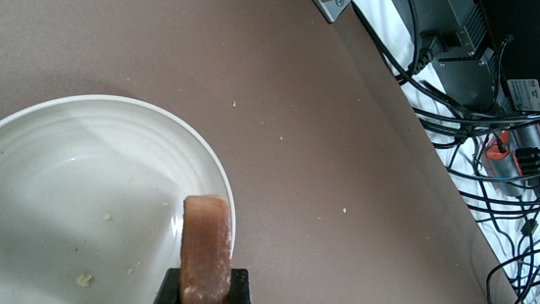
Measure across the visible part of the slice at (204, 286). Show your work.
Real span: about 1.8 cm
Opposite edges: (180, 286), (229, 287)
Span in the image = sqrt((229 - 180)^2 + (287 - 286)^2) = 49 px
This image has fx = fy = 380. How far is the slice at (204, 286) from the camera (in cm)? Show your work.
Distance from the camera = focal length * real span / span in the image = 380 * 1.8 / 49 = 14.0 cm
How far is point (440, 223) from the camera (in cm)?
50.5
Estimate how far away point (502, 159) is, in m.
0.549
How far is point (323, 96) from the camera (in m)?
0.361
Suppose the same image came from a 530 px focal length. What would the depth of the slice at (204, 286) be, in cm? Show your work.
Distance from the camera = focal length * real span / span in the image = 530 * 1.8 / 49 = 19.5 cm
